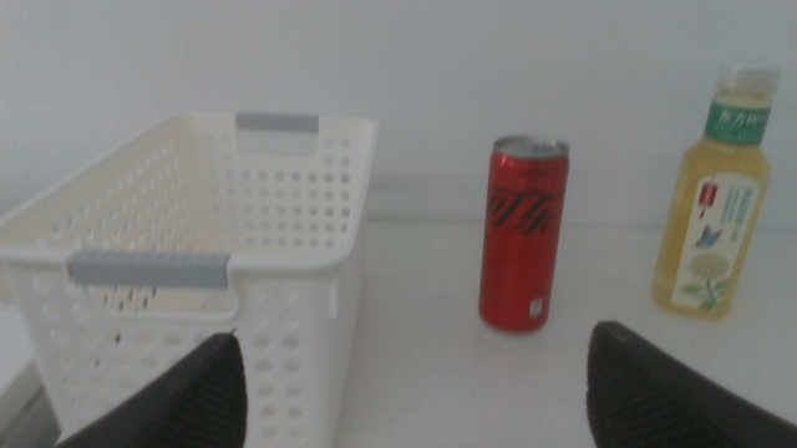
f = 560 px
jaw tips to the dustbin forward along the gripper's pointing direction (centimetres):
38.3
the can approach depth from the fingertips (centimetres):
27.2
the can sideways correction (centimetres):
8.6 to the right
